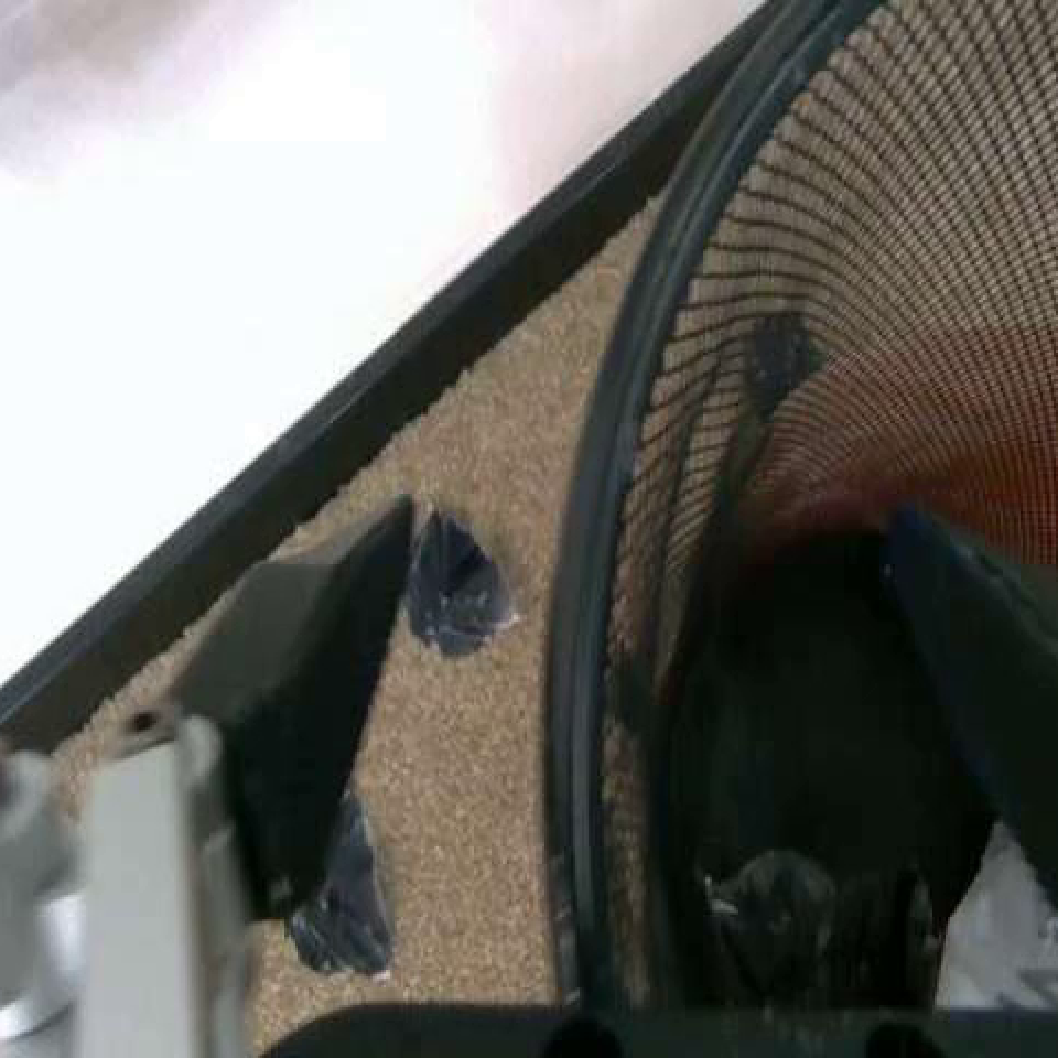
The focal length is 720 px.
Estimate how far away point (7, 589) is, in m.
0.28
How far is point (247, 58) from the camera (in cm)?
21.7
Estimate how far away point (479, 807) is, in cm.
34.4
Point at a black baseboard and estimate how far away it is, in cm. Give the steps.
Position in the image: (281, 490)
Endpoints: (328, 395), (378, 451)
Apparent span = sqrt((378 - 328)^2 + (451 - 395)^2) = 75 px
Actual span: about 3.9 cm
Distance from the camera = focal length * actual span / apparent span = 720 * 3.9 / 75 = 37.4 cm
